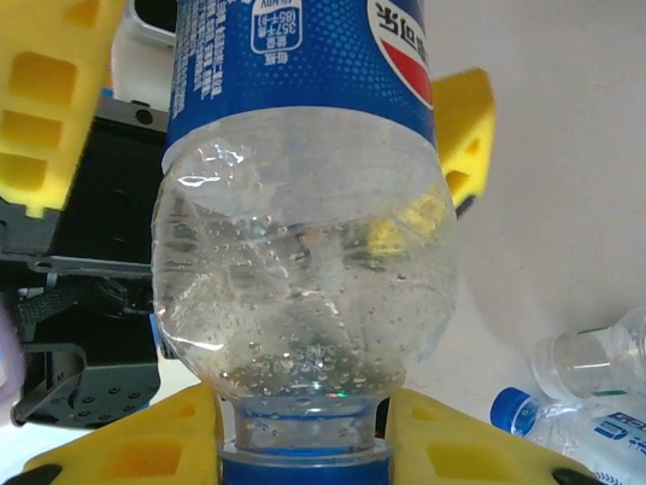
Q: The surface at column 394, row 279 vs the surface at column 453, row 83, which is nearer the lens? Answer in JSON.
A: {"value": "surface at column 394, row 279"}
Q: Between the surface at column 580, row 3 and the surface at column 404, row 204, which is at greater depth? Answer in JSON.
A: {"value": "surface at column 580, row 3"}
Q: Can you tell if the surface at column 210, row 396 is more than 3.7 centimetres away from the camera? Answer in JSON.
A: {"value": true}
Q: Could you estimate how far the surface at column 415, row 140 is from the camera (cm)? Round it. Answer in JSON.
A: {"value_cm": 8}
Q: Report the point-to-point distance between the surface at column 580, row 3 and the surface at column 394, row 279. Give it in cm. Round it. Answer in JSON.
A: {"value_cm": 37}
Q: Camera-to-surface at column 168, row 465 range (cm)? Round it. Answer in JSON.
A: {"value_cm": 7}
